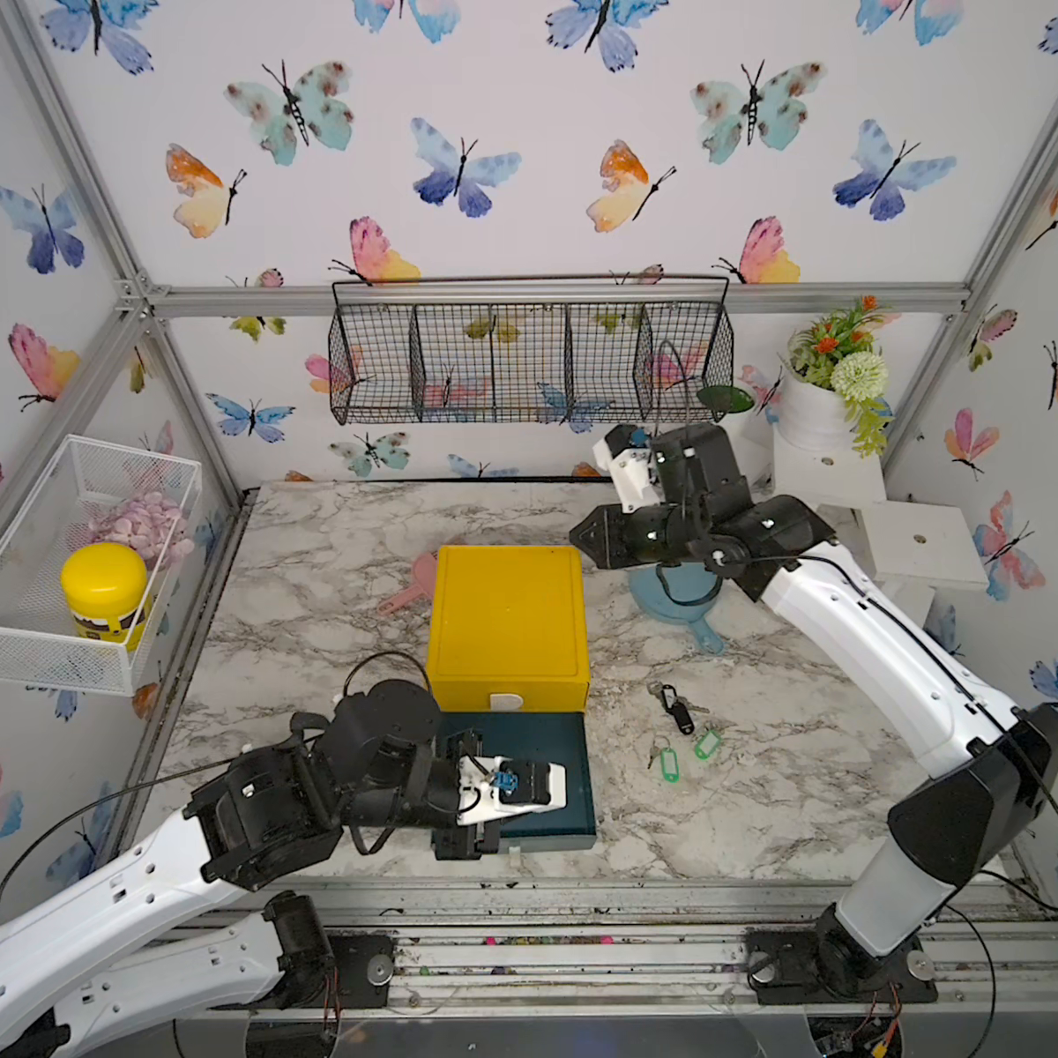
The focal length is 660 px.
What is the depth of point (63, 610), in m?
0.648
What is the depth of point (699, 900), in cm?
82.3
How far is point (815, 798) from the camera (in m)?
0.884
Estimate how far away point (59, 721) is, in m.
0.827
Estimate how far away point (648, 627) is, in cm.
104.9
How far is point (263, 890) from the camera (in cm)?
47.4
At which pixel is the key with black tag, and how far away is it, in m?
(681, 711), 0.959 m
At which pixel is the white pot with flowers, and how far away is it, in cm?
(834, 395), 86.7 cm
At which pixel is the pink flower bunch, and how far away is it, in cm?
(152, 524), 70.4 cm
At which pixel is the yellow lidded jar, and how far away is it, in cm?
(106, 586), 64.2 cm
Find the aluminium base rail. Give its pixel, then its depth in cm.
(465, 949), 78.3 cm
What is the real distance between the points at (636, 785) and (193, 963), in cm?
54.8
